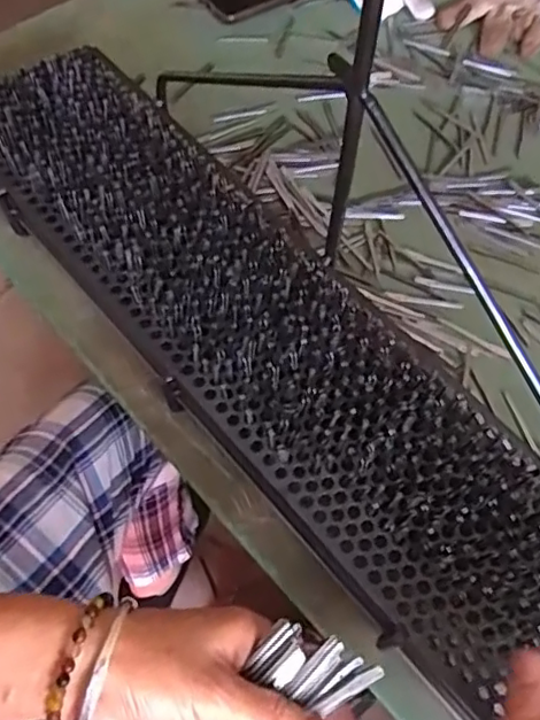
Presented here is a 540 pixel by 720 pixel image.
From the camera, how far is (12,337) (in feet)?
4.009

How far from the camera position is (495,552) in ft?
1.243

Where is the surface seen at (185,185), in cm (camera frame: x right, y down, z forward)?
(-6.3, -13.2, 48.7)

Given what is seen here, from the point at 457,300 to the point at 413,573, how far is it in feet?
0.819

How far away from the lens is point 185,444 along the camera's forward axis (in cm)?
48.2

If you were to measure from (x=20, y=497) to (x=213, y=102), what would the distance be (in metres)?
0.405

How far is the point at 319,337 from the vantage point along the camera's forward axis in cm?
43.4

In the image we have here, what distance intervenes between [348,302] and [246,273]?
0.075 m

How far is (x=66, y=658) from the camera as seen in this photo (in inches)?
11.37

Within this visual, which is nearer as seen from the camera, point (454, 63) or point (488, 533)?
point (488, 533)

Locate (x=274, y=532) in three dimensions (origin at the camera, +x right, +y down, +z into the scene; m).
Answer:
(0.003, 0.119, 0.456)

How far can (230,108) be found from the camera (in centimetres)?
63.6

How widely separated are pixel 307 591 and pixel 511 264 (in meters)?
0.328

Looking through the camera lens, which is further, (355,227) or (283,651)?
(355,227)

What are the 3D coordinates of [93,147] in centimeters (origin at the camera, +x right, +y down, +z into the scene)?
(-13.5, -16.4, 50.2)

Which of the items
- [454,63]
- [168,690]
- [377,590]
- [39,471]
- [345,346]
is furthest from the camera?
[454,63]

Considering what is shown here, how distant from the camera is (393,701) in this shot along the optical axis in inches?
16.27

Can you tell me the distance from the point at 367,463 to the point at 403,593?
78 millimetres

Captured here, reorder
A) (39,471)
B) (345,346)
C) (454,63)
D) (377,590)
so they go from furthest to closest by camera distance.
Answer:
1. (454,63)
2. (39,471)
3. (345,346)
4. (377,590)

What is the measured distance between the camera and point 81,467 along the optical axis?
22.25 inches

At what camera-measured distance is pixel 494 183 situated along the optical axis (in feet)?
1.981

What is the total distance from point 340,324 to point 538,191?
0.292 meters

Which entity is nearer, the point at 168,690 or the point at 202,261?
the point at 168,690
